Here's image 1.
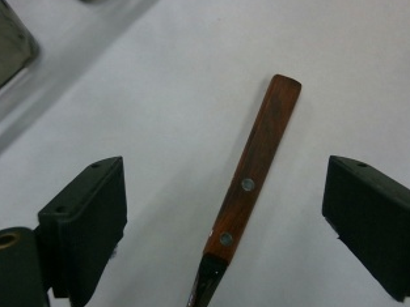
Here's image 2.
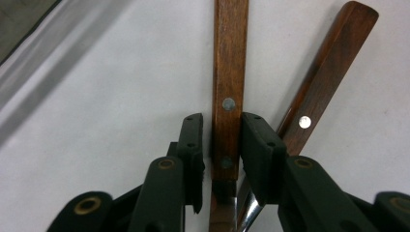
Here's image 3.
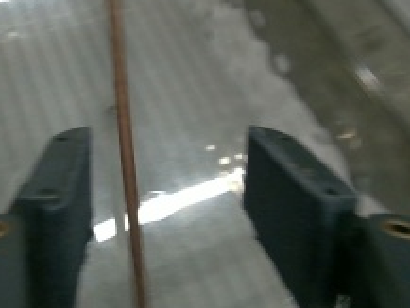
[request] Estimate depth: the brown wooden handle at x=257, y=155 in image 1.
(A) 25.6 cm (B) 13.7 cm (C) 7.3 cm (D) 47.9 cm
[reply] (B)
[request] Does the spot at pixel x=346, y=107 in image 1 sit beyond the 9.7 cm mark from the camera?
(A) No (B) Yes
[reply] (B)
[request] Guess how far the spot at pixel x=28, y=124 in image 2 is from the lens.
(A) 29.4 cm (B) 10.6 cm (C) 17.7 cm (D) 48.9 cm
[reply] (B)
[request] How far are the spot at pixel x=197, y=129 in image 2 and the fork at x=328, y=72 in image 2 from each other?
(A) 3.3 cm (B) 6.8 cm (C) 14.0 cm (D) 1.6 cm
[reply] (B)
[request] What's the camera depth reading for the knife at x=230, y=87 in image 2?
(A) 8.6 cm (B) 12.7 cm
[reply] (A)
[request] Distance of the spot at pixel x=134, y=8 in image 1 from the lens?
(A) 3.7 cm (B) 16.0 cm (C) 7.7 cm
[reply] (B)
